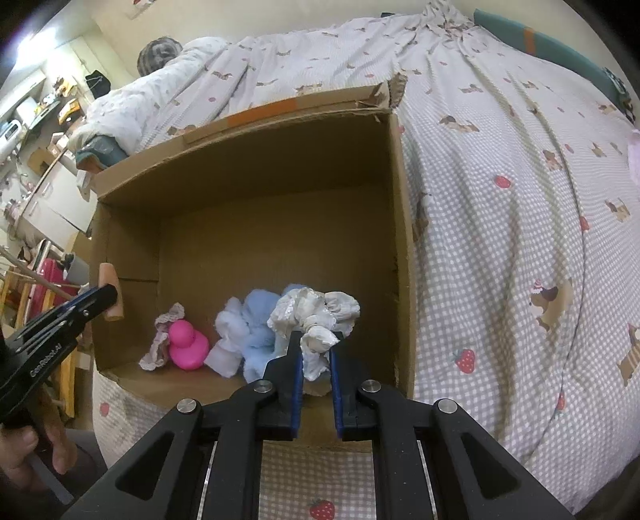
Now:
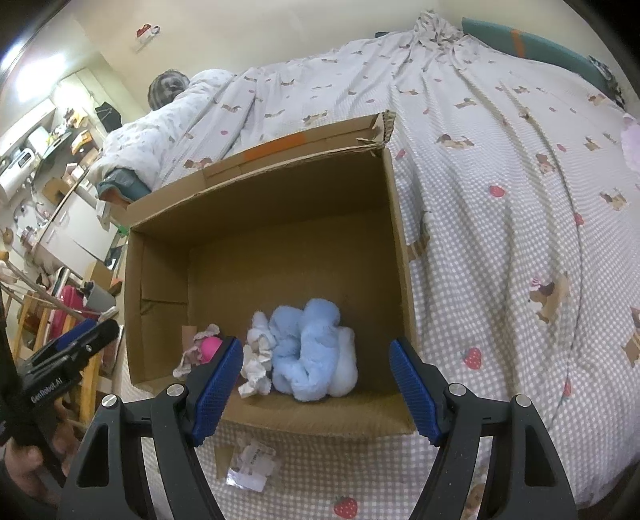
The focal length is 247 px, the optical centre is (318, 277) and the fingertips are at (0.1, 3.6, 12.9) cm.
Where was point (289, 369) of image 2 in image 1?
[261, 362]
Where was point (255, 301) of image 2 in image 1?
[228, 282]
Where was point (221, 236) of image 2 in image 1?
[196, 207]
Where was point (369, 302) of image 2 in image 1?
[356, 290]
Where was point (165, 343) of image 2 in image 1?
[131, 326]
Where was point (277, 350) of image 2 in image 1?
[249, 340]
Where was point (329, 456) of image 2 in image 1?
[305, 457]
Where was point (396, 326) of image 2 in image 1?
[384, 319]
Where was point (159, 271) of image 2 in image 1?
[127, 245]
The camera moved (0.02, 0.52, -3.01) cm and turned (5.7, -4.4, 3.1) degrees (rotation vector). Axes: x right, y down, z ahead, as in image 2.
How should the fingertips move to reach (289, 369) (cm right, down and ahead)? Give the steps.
Same point in image 1: (261, 362)
Lens distortion: small
With the camera's turn undone = (261, 362) rotated by (-5.7, 4.4, -3.1) degrees = (284, 392)
Parallax in y = 392 - 369 = 23 px
Pixels from centre = 392 - 277 = 115 px
Depth = (focal length * move down - pixels from centre * move ahead) / parallax = (247 * 0.52 - 115 * (-3.01)) / 23 = (128.44 - (-346.15)) / 23 = 474.59 / 23 = 20.6 cm
Right of the camera: about -2.6 cm
Down from the camera: about 8.1 cm
From the fingertips = (right, down, depth) - fingertips = (-2.6, 8.1, 20.6) - (0.1, 3.6, 12.9) = (-2.7, 4.5, 7.7) cm
Would closing now pinch that exact spot? no
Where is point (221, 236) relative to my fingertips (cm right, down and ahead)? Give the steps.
Same point in image 1: (196, 207)
Lens distortion: too large to triangulate
Estimated depth: about 29.1 cm
Right of the camera: about -12.1 cm
Down from the camera: about -5.1 cm
From the fingertips = (right, down, depth) - fingertips = (-12.1, -5.1, 29.1) - (0.1, 3.6, 12.9) = (-12.2, -8.7, 16.2) cm
Would closing now pinch that exact spot? no
